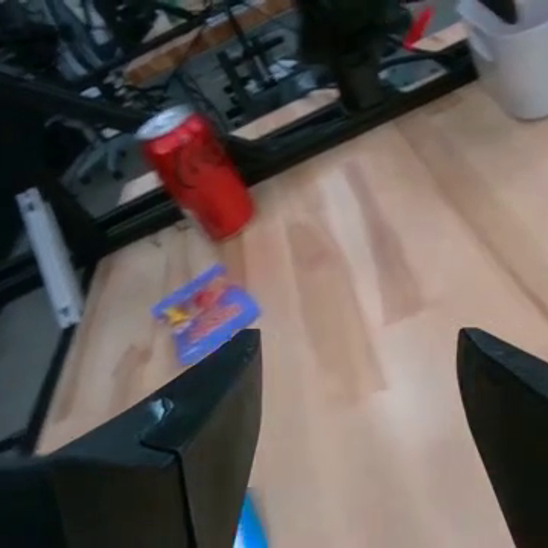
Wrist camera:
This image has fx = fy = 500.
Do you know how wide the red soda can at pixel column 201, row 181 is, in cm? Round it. Somewhere near 6 cm.
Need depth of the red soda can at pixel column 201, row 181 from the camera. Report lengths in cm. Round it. Depth: 45 cm.
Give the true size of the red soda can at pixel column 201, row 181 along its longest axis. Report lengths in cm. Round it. Probably 13 cm.
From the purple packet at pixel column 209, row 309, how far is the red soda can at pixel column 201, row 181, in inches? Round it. It comes to 5 in.
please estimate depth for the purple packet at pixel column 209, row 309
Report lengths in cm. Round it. About 41 cm.
